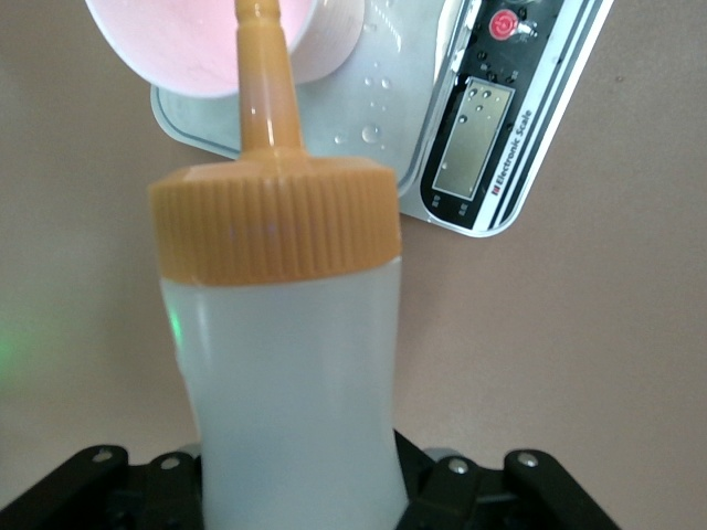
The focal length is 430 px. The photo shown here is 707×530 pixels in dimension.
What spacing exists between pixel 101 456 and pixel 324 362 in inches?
2.66

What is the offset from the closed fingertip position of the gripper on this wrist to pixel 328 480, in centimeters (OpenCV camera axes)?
(0.6, -2.1, -8.7)

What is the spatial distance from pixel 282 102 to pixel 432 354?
0.220 metres

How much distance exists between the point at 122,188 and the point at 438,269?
0.220 metres

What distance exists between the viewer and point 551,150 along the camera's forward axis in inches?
8.57

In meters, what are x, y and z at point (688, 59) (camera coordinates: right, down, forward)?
(0.150, -0.094, 0.191)

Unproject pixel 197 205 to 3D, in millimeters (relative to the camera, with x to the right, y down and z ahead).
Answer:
(-25, -9, 66)

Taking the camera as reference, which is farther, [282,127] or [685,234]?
[685,234]

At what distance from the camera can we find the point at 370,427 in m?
0.120

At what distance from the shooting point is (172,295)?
2.85 inches

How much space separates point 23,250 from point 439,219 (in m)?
0.326

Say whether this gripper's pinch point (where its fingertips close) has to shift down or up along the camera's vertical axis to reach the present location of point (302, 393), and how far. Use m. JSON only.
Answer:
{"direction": "up", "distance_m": 0.038}

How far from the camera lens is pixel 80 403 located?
383mm

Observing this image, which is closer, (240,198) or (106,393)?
(240,198)

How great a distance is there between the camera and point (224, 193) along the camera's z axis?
0.064m

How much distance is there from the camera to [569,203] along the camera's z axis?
8.82 inches

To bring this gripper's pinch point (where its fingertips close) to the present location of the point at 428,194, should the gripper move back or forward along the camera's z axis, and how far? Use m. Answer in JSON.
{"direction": "forward", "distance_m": 0.057}

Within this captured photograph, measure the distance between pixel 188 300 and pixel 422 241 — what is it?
0.636 feet

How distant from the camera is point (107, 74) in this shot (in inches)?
10.43

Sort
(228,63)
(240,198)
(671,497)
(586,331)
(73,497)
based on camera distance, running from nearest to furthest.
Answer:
(240,198) → (73,497) → (228,63) → (586,331) → (671,497)

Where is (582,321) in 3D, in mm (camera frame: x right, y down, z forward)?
(130, 32, 243)

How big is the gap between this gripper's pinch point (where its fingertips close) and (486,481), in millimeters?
74

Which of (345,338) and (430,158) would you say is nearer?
(345,338)

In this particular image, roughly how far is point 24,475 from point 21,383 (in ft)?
0.416

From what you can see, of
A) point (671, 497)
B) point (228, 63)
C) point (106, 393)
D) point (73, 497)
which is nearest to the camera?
point (73, 497)

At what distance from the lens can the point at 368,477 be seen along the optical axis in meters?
0.082

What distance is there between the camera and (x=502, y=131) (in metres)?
0.202
